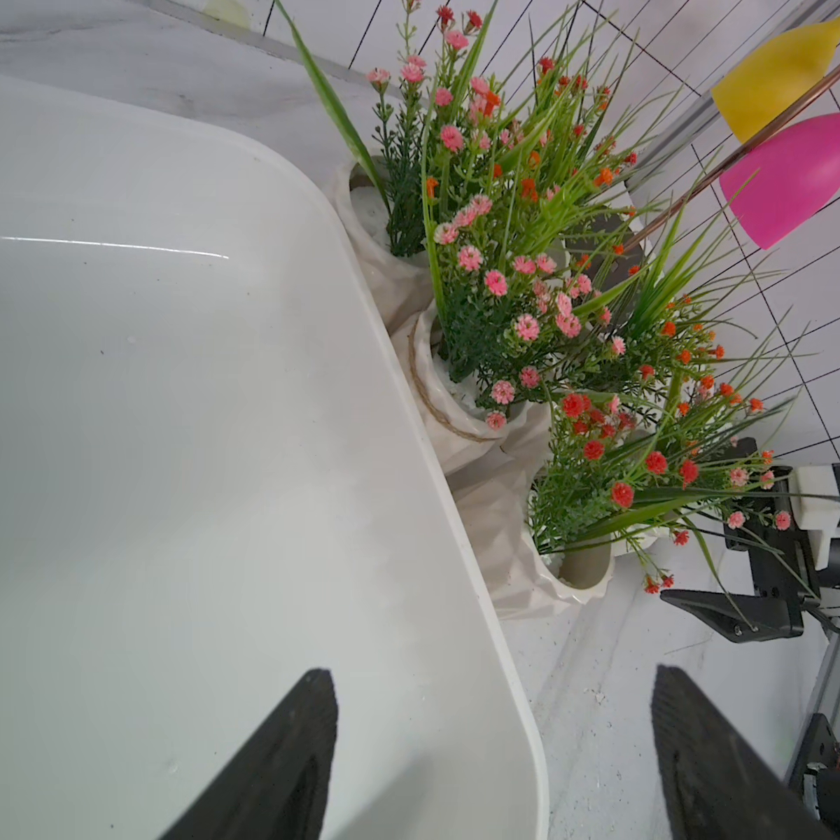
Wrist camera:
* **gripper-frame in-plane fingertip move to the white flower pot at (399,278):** left by 4.6 cm, up by 3.6 cm
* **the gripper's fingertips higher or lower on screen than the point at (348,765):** higher
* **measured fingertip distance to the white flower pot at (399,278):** 21.3 cm
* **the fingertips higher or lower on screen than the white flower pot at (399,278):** lower
